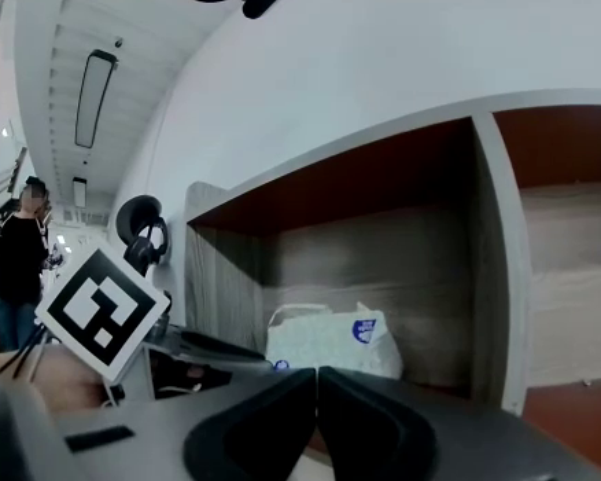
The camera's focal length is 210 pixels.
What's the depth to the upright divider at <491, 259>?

9.0 cm.

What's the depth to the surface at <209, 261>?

26.8 cm.

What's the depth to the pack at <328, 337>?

17.5 cm.

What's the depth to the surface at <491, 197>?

7.8 cm.

